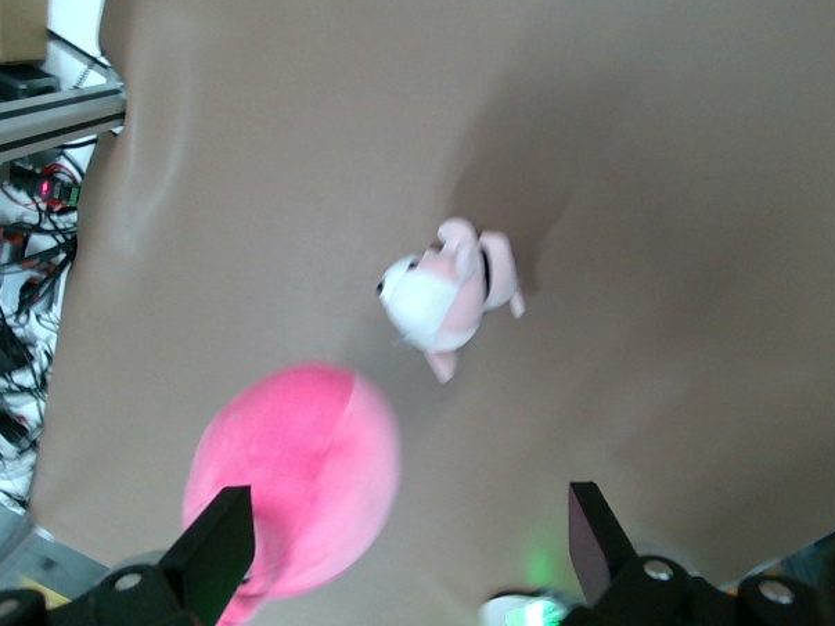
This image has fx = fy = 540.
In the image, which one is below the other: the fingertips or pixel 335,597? Pixel 335,597.
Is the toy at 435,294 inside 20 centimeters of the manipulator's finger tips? No.
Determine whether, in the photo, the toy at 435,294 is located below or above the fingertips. Above.
